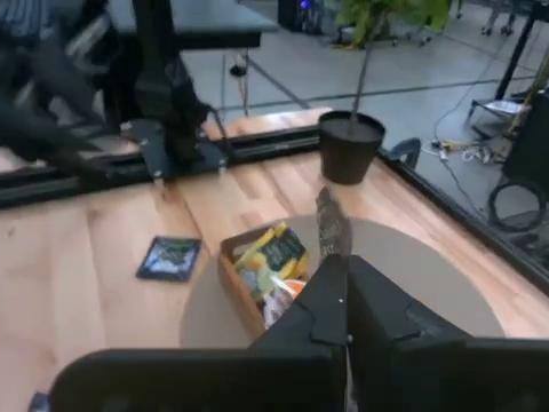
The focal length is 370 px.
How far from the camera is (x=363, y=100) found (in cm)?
326.6

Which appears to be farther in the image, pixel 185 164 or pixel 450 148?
pixel 450 148

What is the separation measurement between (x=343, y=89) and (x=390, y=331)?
142.27 inches

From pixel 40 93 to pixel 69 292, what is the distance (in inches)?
10.55

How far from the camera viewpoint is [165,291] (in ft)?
1.49

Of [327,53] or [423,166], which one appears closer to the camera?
[423,166]

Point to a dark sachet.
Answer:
(332, 232)

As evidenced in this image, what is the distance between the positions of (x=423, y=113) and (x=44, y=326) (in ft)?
10.64

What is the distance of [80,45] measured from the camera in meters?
0.30

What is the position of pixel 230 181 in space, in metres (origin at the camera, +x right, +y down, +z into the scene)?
(-0.073, -0.042, 0.647)

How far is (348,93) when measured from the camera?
3.39 m

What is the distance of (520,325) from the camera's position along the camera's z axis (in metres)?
0.43

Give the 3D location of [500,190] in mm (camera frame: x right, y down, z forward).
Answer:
(1255, -86, 1941)

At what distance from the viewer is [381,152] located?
723mm

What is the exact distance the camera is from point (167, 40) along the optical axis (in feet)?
1.64

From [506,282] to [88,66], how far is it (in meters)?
0.55

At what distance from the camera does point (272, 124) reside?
83.2cm
